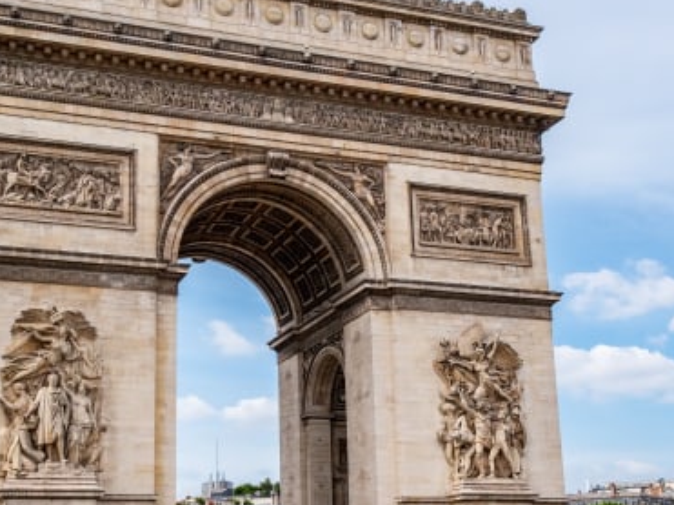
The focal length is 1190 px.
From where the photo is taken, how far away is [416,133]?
3122cm

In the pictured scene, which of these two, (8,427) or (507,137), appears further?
(507,137)

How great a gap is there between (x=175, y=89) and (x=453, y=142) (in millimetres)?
7611

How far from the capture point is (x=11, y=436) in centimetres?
2456

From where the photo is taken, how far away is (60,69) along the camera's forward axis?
90.0 ft

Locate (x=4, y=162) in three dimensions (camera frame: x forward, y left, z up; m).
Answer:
(26.41, 7.48, 2.03)

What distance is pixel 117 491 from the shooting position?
83.3 ft

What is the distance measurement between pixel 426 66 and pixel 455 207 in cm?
391

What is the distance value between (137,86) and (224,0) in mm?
3603

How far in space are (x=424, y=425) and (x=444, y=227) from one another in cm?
521

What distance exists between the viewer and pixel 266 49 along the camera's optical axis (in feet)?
95.7

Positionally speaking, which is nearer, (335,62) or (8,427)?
(8,427)

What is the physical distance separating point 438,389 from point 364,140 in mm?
6535

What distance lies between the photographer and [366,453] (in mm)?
29129

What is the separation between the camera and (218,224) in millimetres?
33032

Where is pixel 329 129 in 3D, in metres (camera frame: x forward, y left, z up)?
(30.17, 0.19, 3.10)

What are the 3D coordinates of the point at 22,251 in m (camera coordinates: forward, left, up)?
(25.81, 6.90, 0.02)

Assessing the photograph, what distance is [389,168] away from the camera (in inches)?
1205

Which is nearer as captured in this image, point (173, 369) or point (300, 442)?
point (173, 369)

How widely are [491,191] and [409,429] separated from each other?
6.94 m

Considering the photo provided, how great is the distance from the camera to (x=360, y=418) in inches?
1166
